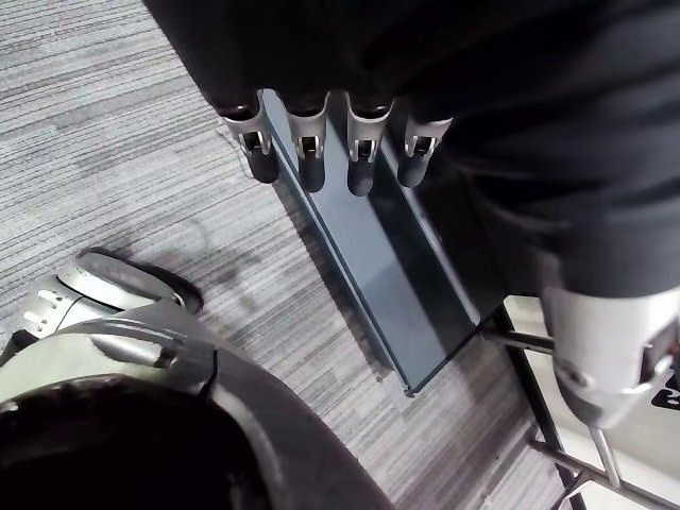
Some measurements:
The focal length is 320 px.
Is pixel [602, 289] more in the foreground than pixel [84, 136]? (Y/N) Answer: Y.
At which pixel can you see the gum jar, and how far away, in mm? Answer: No gum jar in view, so I can't say.
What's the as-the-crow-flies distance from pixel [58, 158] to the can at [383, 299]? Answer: No can in view, so I can't say.
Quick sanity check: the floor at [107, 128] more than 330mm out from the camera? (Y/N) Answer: Y.
